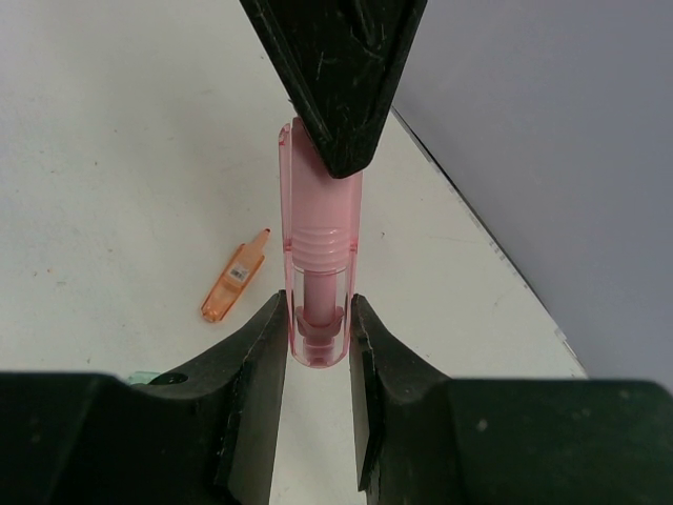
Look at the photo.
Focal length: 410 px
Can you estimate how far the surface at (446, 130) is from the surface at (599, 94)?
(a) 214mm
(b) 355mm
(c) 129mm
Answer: a
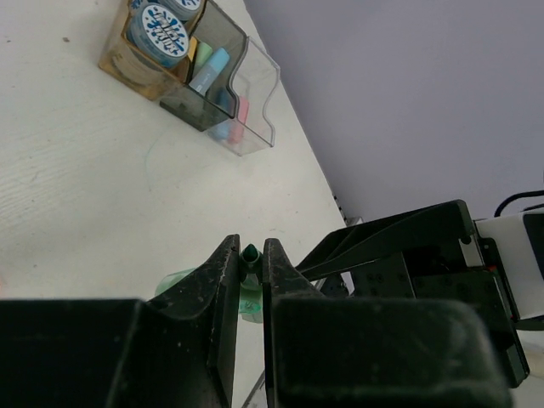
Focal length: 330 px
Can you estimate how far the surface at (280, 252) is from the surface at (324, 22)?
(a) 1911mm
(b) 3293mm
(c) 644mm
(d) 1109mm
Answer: c
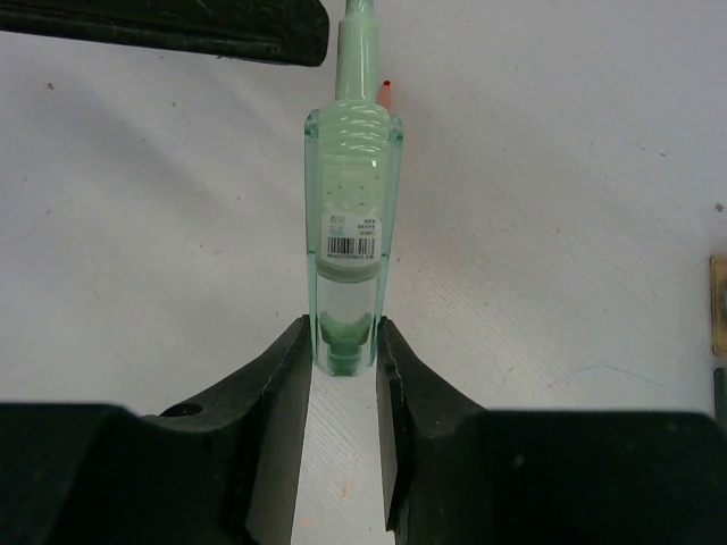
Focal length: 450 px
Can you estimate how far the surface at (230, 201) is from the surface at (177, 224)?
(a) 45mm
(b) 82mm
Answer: a
